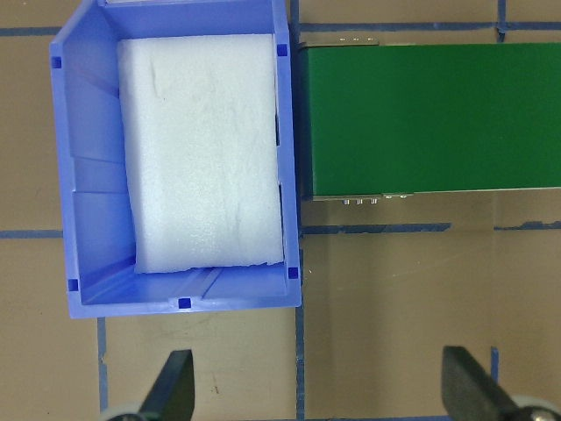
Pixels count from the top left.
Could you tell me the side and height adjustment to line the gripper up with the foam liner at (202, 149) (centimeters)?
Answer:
Left 10.5cm, up 9.3cm
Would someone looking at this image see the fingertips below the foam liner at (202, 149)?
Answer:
Yes
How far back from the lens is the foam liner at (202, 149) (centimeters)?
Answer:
45.1cm
